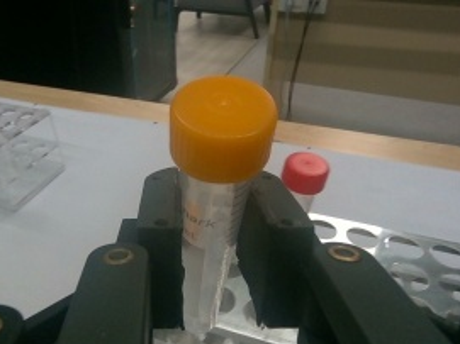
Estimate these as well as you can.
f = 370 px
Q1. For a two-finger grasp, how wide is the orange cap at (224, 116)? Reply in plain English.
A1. To fit around the orange cap at (224, 116), the fingers should spread 1.8 cm.

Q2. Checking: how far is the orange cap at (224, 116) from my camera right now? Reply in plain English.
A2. From where the picture was taken, the orange cap at (224, 116) is about 6.2 cm away.

